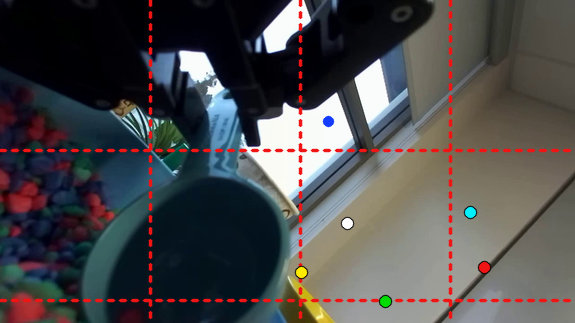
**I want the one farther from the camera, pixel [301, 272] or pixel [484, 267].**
From the camera's viewpoint, the farther of pixel [301, 272] and pixel [484, 267] is pixel [301, 272].

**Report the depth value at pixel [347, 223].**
In this image, the depth of pixel [347, 223] is roughly 1.7 metres.

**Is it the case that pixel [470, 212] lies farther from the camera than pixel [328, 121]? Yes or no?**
No.

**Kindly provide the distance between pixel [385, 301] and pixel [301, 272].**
Between pixel [385, 301] and pixel [301, 272], the distance is 0.4 metres.

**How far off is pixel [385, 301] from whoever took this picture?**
In camera coordinates, pixel [385, 301] has a depth of 1.5 metres.

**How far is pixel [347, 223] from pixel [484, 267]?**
Pixel [347, 223] and pixel [484, 267] are 0.6 metres apart.

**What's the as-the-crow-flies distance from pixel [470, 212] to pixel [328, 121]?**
Straight-line distance, pixel [470, 212] to pixel [328, 121]: 0.8 metres.

